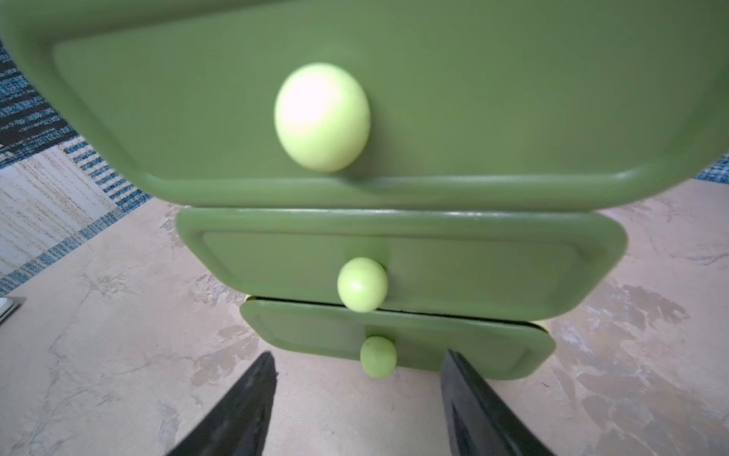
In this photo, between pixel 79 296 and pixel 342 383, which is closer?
pixel 342 383

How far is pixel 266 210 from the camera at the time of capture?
109mm

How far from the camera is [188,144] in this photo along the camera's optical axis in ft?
0.30

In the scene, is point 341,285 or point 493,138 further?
point 341,285

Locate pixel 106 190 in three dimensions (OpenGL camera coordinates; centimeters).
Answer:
(-42.1, 5.5, -42.6)

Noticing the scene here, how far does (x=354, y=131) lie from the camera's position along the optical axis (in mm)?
66

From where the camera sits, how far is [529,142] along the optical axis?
7.1cm

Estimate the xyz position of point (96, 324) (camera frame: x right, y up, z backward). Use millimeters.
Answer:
(-280, -98, -272)

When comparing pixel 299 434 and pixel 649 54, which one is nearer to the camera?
pixel 649 54

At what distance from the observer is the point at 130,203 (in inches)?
18.02

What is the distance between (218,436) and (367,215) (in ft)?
0.24

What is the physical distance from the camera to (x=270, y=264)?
5.32 inches

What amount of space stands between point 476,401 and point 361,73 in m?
0.09

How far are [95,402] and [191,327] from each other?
83 millimetres

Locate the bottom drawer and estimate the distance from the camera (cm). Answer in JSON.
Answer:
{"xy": [315, 331], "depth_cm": 18.1}

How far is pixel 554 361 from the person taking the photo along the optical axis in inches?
7.47

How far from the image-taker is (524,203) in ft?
0.27

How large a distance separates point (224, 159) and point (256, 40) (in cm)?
4.1
